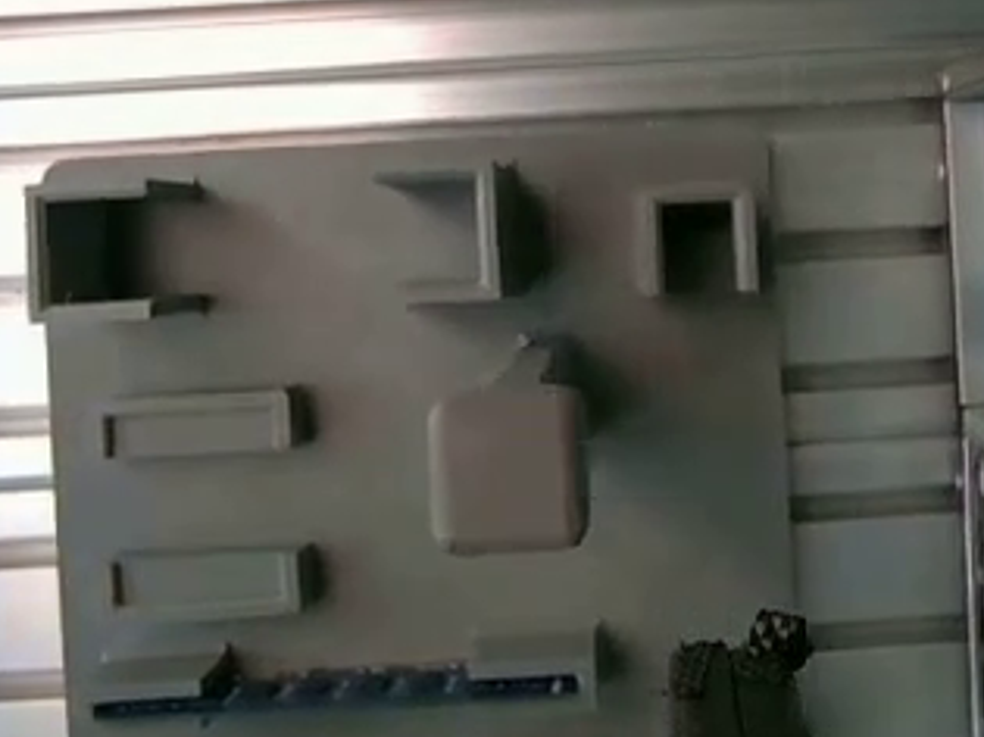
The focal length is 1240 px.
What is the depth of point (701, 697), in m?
0.152
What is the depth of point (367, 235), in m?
0.369
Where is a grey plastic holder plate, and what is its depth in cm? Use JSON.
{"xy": [235, 438], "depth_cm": 35.9}
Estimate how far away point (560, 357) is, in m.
0.370
